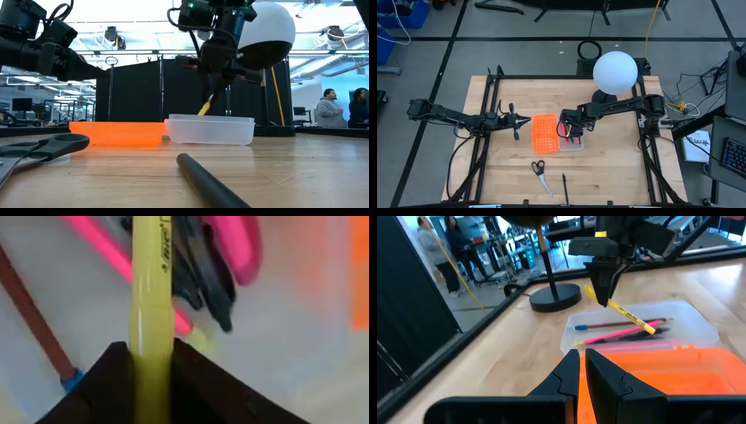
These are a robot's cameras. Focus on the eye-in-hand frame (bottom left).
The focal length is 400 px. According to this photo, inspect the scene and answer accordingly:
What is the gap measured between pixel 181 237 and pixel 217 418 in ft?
0.330

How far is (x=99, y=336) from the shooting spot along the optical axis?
0.174m

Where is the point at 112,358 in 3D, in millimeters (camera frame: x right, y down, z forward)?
(-17, 9, 91)

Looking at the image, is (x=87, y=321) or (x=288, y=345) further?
(x=288, y=345)

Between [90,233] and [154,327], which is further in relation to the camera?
[90,233]

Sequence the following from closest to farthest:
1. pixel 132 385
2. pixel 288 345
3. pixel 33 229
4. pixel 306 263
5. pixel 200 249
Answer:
pixel 132 385, pixel 33 229, pixel 200 249, pixel 306 263, pixel 288 345

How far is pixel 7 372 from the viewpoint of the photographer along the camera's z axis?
157 mm

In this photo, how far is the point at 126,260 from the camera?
0.154 m

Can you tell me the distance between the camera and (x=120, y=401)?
0.071 meters

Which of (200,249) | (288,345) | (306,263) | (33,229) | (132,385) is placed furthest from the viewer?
(288,345)

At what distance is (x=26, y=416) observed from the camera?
17.9 cm

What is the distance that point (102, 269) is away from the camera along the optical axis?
0.158 metres

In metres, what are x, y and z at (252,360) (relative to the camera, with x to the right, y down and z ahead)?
(0.036, 0.022, 0.231)

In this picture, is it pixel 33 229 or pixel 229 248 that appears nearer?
pixel 33 229

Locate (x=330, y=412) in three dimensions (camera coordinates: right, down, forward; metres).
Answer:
(0.095, 0.061, 0.291)

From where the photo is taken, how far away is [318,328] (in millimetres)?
240

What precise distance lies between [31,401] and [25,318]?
1.82 inches

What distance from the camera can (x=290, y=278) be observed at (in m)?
0.210

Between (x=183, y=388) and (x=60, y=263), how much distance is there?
0.084m

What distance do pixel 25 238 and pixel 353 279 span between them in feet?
0.547

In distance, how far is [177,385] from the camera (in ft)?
0.300

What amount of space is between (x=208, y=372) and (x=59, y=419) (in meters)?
0.036
